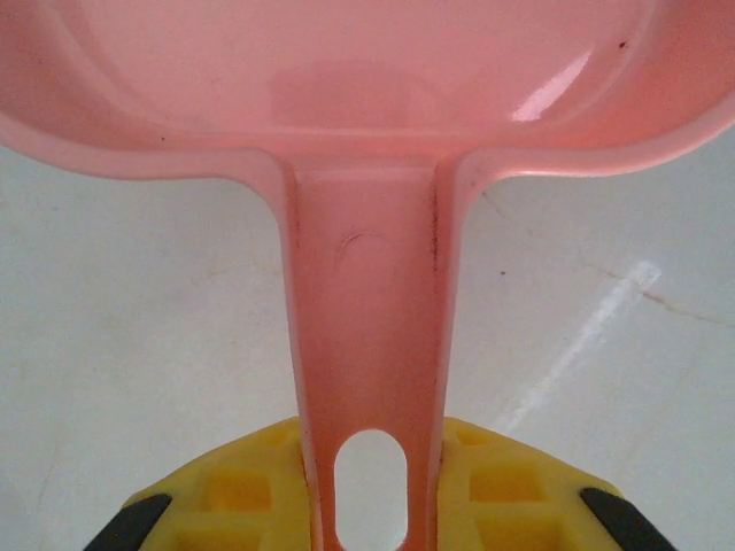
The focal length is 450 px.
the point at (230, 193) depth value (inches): 6.7
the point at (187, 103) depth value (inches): 3.5
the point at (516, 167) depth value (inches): 2.5
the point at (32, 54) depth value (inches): 3.2
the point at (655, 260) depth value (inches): 6.5
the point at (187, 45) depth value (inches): 3.5
